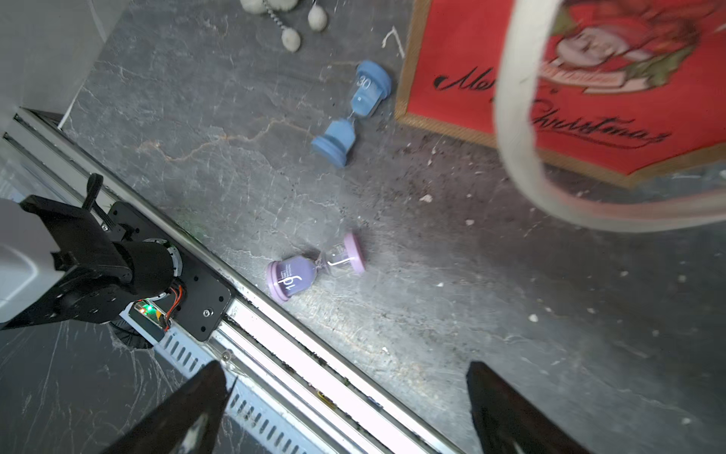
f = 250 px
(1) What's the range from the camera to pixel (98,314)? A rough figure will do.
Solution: Roughly 22 cm
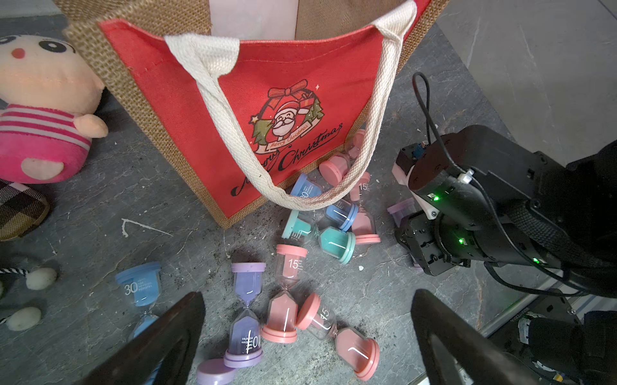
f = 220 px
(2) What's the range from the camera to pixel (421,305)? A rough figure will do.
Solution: Roughly 9 cm
